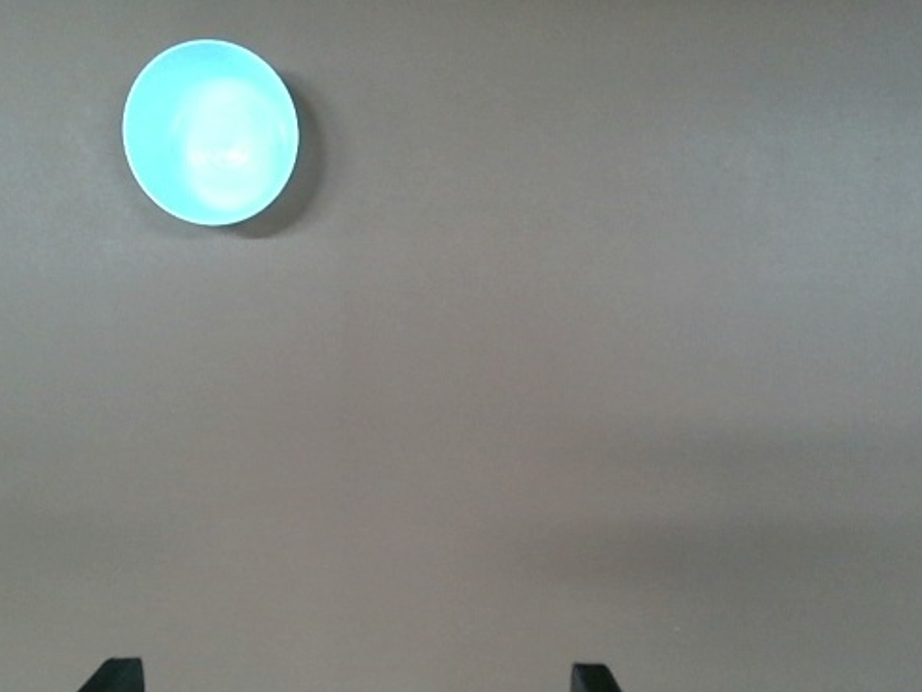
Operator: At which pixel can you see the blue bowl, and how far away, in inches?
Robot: (212, 129), 20.6 inches
